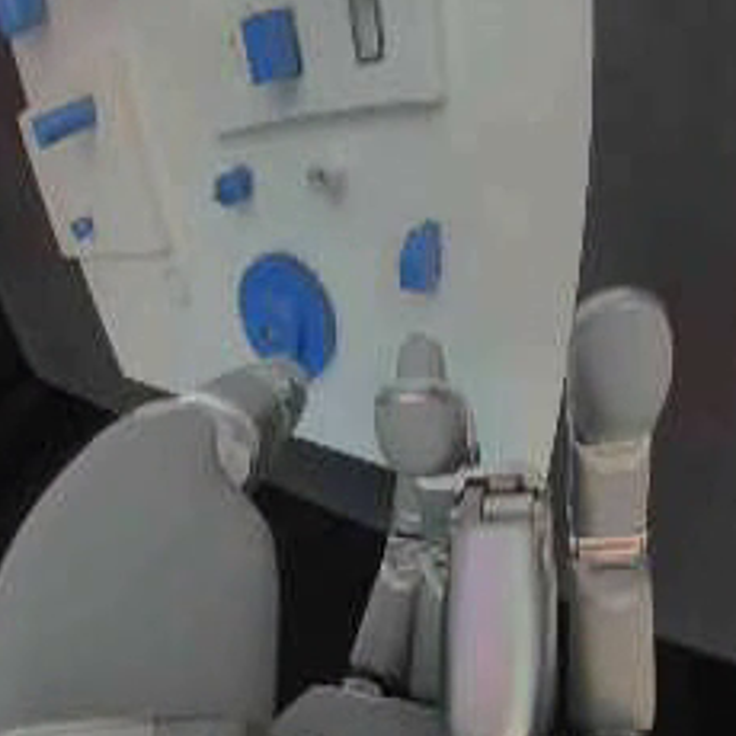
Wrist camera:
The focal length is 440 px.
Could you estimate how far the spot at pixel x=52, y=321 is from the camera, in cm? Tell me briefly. The distance between the lens and the spot at pixel x=52, y=321 is 39.7cm.
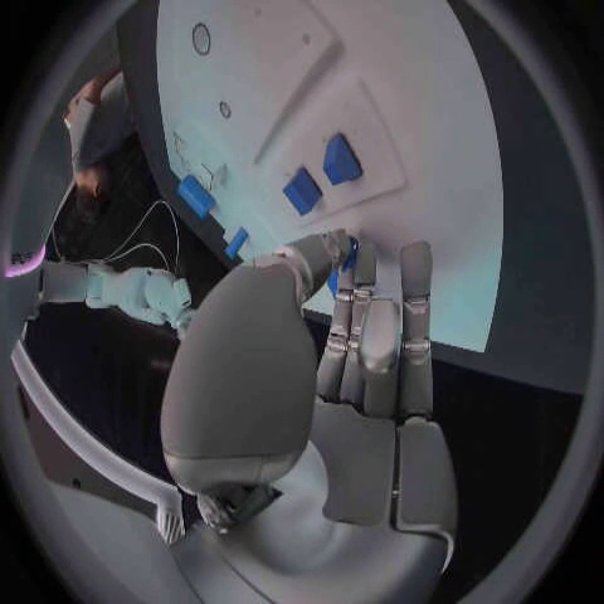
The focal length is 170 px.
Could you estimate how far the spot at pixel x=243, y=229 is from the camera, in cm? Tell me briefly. The distance between the lens and the spot at pixel x=243, y=229 is 22.5cm.
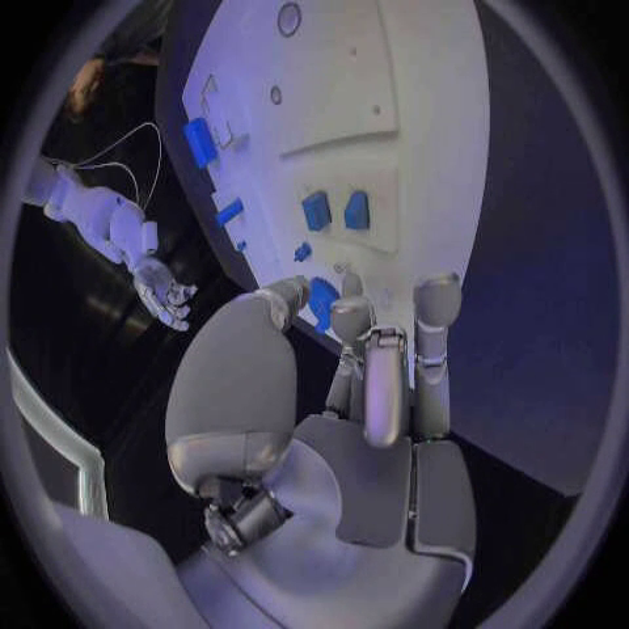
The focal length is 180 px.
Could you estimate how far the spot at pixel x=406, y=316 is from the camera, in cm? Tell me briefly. The distance between the lens and the spot at pixel x=406, y=316 is 15.5cm.
